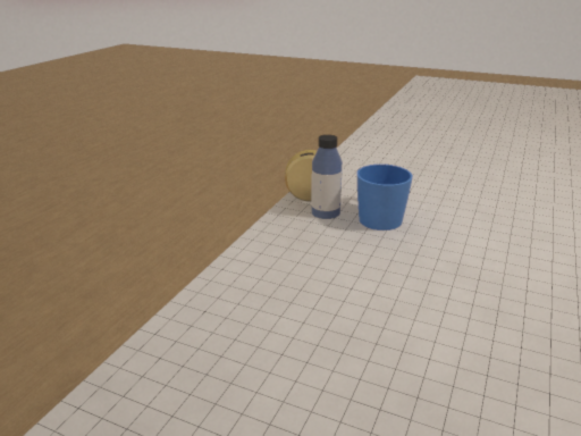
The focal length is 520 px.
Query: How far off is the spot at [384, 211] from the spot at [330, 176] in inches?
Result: ~3.9 inches
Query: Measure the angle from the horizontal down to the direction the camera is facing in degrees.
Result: ~28°
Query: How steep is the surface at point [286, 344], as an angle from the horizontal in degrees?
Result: ~0°
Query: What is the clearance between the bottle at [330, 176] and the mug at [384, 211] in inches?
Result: ~1.0 inches
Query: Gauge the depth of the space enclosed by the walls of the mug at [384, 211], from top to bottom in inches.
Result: ~3.0 inches
